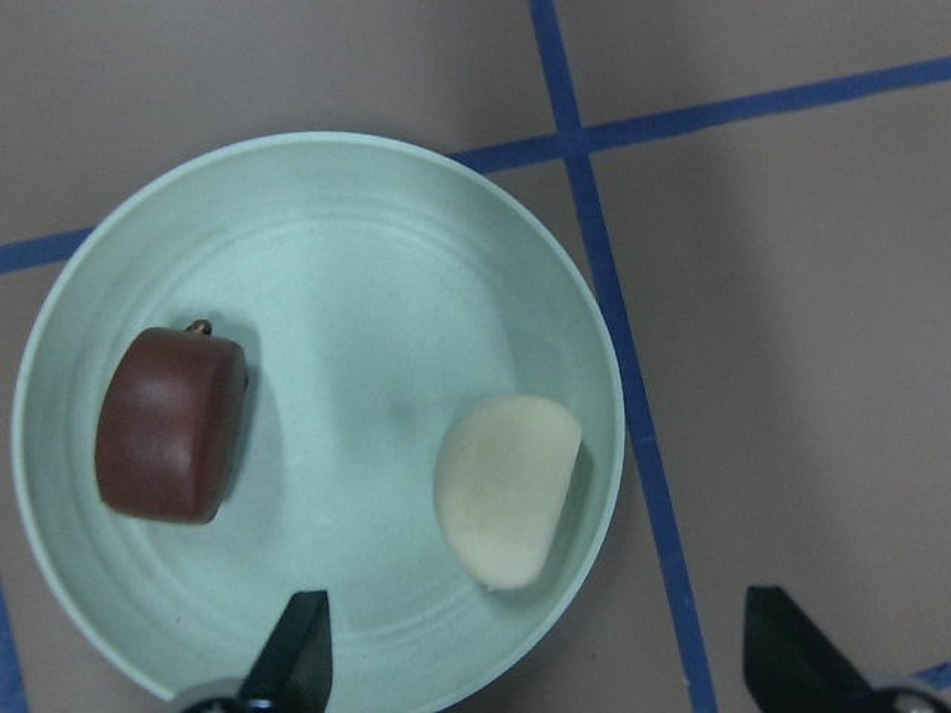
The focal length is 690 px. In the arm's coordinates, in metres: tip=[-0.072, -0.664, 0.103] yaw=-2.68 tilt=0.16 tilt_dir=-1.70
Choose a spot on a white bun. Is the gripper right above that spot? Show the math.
White bun: at (508, 487)
Where the gripper would land: (503, 547)
Gap right in the picture ≈ 0.002 m
Gap up in the picture ≈ 0.019 m
Picture right, in the arm's axes = (cos(yaw), sin(yaw)) = (cos(-2.68), sin(-2.68)) = (-0.895, -0.445)
Picture up, in the arm's axes = (-sin(yaw), cos(yaw)) = (0.445, -0.895)
Move = gap right * picture right + gap up * picture up = 0.002 * (-0.895, -0.445) + 0.019 * (0.445, -0.895) = (0.007, -0.018) m
Target = tip + move = (-0.072, -0.664) + (0.007, -0.018) = (-0.065, -0.682) m
Distance to move = sqrt(0.007^2 + (-0.018)^2) = 0.019 m
Lined up (within 0.02 m)? 0.019 < 0.02, so yes
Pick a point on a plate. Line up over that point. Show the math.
Plate: at (372, 282)
Where the gripper would land: (503, 547)
Gap right in the picture ≈ -0.043 m
Gap up in the picture ≈ 0.089 m
Picture right, in the arm's axes = (cos(yaw), sin(yaw)) = (cos(-2.68), sin(-2.68)) = (-0.895, -0.445)
Picture up, in the arm's axes = (-sin(yaw), cos(yaw)) = (0.445, -0.895)
Move = gap right * picture right + gap up * picture up = -0.043 * (-0.895, -0.445) + 0.089 * (0.445, -0.895) = (0.078, -0.061) m
Target = tip + move = (-0.072, -0.664) + (0.078, -0.061) = (0.006, -0.725) m
Distance to move = sqrt(0.078^2 + (-0.061)^2) = 0.099 m
Lined up before moving (within 0.02 m)? 0.099 >= 0.02, so no
